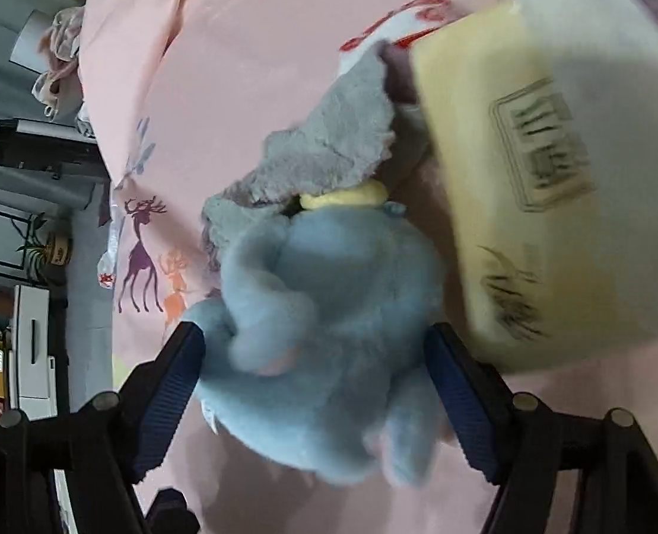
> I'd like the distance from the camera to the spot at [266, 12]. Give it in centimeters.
24.8 centimeters.
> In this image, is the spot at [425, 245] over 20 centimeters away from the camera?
No.
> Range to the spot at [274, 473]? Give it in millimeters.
174 millimeters.
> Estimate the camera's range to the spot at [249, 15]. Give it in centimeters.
26.2 centimeters.
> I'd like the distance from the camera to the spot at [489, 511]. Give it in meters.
0.112 meters.
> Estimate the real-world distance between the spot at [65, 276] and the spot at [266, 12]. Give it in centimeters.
216.1 centimeters.
